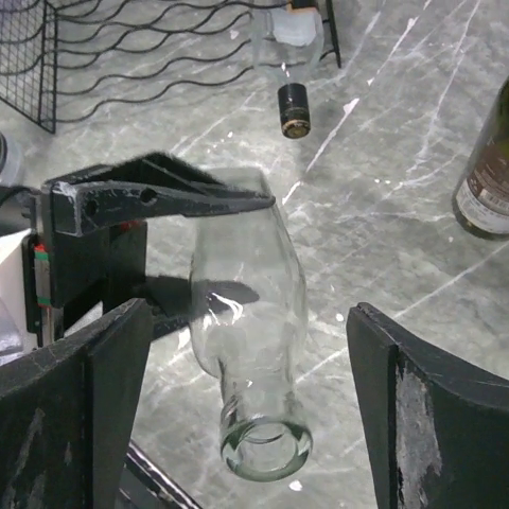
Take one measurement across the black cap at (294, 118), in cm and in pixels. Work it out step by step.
Real span ≈ 5.2 cm
Endpoints: (291, 84), (297, 138)
Span in the image = √((297 - 291)² + (138 - 84)²) = 54 px
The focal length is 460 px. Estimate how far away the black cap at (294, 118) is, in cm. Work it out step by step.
Distance = focal length · real span / span in the image = 460 · 5.2 / 54 = 44.3 cm
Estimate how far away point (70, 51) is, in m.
0.606
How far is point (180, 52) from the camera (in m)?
0.569
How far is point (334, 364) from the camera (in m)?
0.440
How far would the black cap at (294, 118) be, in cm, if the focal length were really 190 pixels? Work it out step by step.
Distance = focal length · real span / span in the image = 190 · 5.2 / 54 = 18.3 cm
